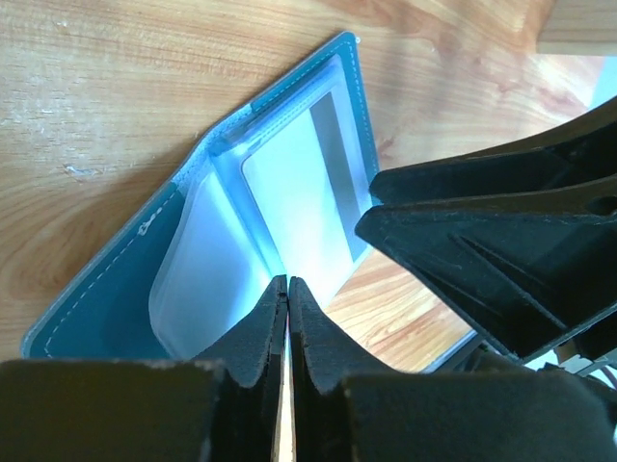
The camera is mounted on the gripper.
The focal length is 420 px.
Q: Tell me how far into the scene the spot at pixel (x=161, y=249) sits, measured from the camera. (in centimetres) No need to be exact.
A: Close to 13 centimetres.
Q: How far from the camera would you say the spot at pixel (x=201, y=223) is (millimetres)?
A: Close to 135 millimetres.
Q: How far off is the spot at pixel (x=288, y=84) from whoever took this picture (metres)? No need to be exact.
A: 0.15 metres, roughly.
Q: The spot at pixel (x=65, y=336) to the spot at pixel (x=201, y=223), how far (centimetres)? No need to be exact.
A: Around 5 centimetres, point to point.
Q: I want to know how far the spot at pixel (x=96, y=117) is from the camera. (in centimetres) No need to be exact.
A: Approximately 11 centimetres.
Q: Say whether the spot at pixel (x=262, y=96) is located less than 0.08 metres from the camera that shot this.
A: No.
